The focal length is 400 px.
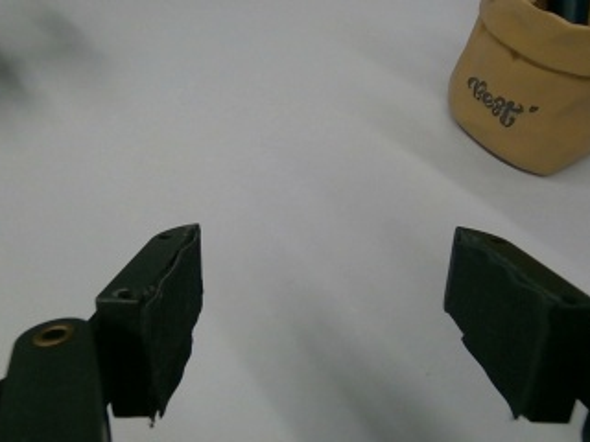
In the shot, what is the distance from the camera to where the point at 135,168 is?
9.61 inches

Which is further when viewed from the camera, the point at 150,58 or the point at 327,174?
the point at 150,58

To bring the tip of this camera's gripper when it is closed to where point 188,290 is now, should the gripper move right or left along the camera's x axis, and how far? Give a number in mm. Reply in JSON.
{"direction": "left", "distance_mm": 30}

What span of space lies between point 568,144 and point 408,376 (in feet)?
0.418

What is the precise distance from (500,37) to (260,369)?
174mm

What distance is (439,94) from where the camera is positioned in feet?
0.804

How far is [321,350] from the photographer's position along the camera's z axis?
167mm

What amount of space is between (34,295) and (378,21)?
288mm

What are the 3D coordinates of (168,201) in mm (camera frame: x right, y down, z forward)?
(-71, -11, 225)

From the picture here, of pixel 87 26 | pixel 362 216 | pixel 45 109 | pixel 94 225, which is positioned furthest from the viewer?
pixel 87 26

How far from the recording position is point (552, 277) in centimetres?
7.5

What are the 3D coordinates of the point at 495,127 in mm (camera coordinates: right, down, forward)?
(98, -46, 198)

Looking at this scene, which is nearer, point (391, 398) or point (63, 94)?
point (391, 398)

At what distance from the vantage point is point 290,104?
258 mm

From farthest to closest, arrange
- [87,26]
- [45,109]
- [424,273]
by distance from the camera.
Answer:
[87,26], [45,109], [424,273]

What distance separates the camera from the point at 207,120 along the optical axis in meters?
0.260

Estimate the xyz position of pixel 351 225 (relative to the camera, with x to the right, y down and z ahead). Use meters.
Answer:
(0.028, 0.002, 0.200)

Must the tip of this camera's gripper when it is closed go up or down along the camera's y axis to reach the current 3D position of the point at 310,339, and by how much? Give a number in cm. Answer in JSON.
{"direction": "down", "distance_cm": 4.4}

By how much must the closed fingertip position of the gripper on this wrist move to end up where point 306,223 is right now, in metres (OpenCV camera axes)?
(0.000, -0.005, 0.091)

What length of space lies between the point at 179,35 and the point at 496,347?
0.330 m

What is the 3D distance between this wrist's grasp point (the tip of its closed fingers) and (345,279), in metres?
0.076

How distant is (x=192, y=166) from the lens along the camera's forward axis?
0.780 feet

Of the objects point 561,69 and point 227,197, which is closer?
point 561,69

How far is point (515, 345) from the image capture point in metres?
0.076

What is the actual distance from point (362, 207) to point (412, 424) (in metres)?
0.101

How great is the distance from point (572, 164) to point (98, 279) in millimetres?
248

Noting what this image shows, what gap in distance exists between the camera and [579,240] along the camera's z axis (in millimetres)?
181
